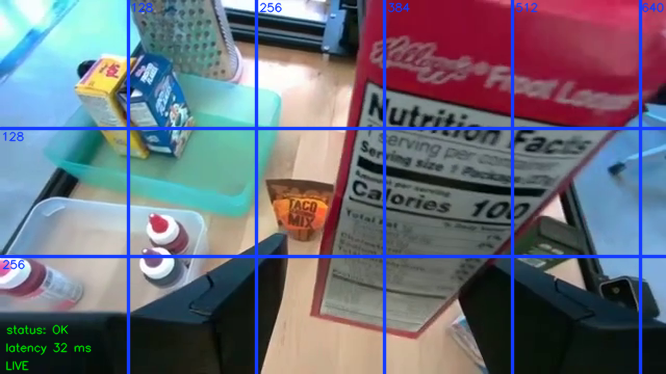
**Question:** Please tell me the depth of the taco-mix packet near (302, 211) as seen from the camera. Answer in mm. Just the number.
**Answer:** 395

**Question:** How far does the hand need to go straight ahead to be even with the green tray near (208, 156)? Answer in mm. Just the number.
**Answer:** 391

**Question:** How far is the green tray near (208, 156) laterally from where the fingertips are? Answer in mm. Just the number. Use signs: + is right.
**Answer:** -201

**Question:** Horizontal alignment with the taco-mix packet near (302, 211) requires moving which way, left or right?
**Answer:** left

